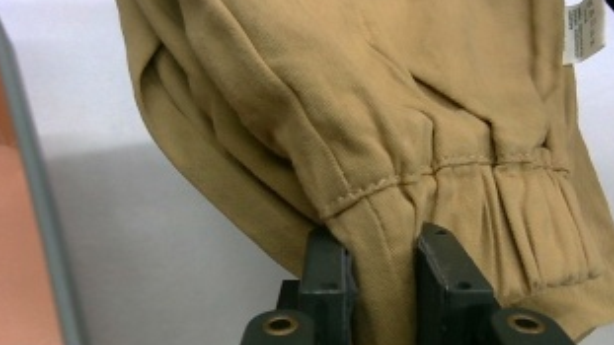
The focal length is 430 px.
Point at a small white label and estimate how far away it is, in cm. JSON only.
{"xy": [583, 24], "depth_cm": 17.3}
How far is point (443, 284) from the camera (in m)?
0.078
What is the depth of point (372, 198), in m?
0.098
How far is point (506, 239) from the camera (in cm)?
14.1
